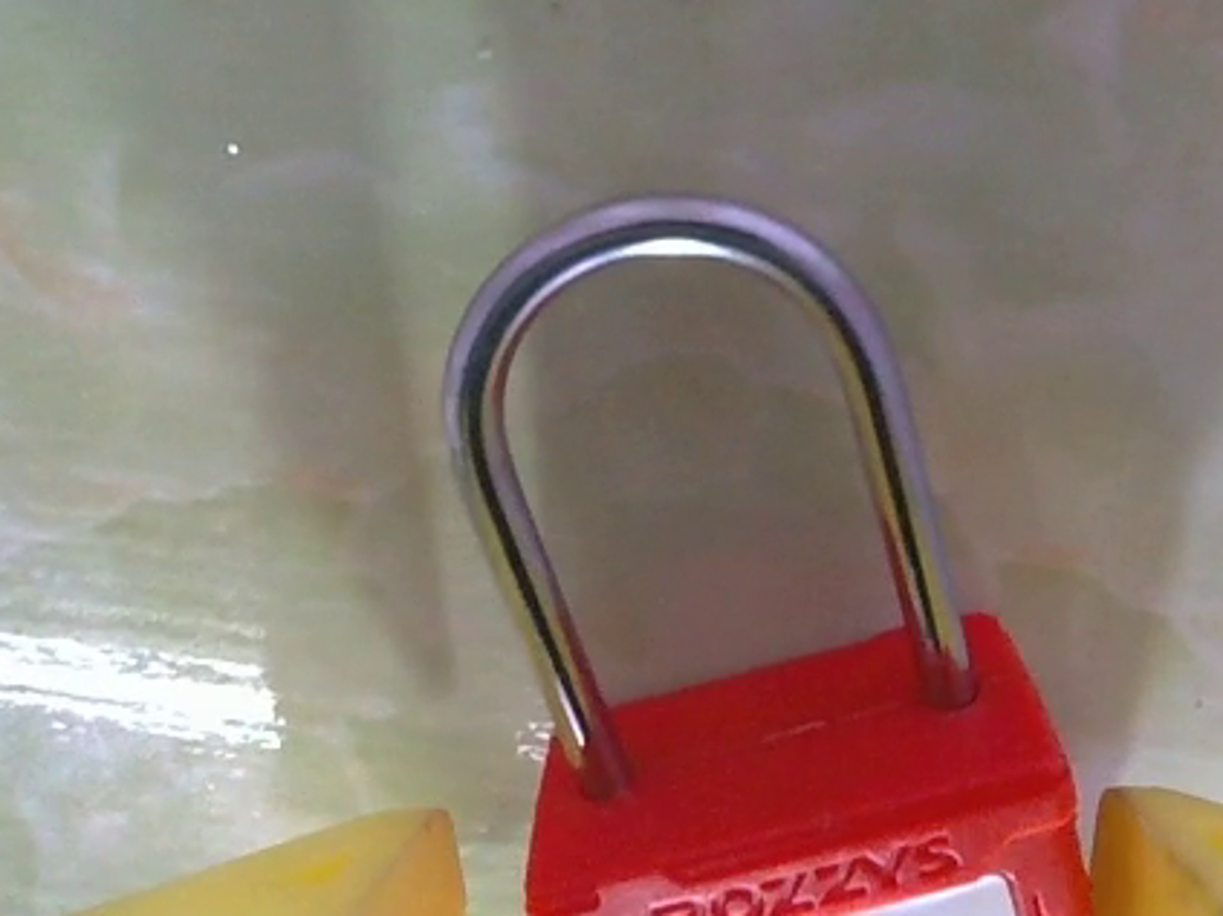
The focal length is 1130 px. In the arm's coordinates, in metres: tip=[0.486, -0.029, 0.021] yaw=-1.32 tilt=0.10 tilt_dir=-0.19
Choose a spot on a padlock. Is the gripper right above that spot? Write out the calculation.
Padlock: at (822, 827)
Where the gripper would land: (775, 850)
Offset right in the picture ≈ 0.003 m
Offset up in the picture ≈ 0.013 m
Picture right, in the arm's axes = (cos(yaw), sin(yaw)) = (cos(-1.32), sin(-1.32)) = (0.248, -0.969)
Picture up, in the arm's axes = (-sin(yaw), cos(yaw)) = (0.969, 0.248)
Move = offset right × picture right + offset up × picture up = 0.003 × (0.248, -0.969) + 0.013 × (0.969, 0.248) = (0.013, 0.000) m
Target = tip + move = (0.486, -0.029) + (0.013, 0.000) = (0.499, -0.029) m
Distance to move = √(0.013² + 0.000²) = 0.013 m
Lined up (within 0.02 m)? 0.013 < 0.02, so yes
